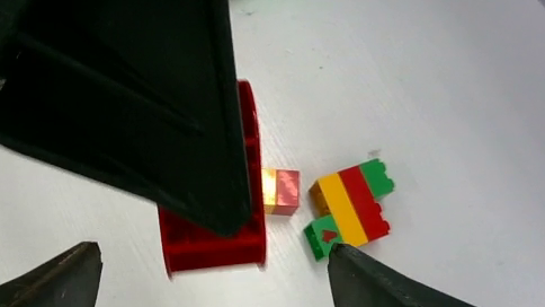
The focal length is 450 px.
1. How big is the sideways gap from the hand to the green lego at pixel (322, 234), and which way (mm)? Leave out the unit. Positive means right.
87
2. Robot, how far forward along the approach axis is the green lego at pixel (322, 234) from your fingertips (mm)? Leave out the unit.
126
3. Does the end effector have to travel left to line up with the green brick at pixel (380, 183)? Write 1 for yes and 0 for no.
0
4. How far forward along the tool axis does the green brick at pixel (380, 183) sit relative to the gripper's fingertips (mm)? Leave out the unit.
166
